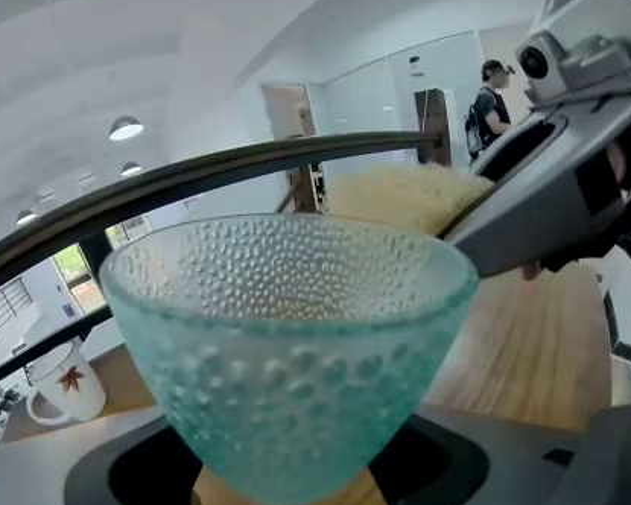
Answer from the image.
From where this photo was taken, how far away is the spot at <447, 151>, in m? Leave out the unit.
1.424
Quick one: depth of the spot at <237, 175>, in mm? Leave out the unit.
530
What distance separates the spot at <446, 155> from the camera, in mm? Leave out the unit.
1427
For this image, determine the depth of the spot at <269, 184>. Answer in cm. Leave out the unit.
237.8
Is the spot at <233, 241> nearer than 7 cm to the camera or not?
No.
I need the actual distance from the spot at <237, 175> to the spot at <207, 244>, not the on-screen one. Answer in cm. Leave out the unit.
47.4
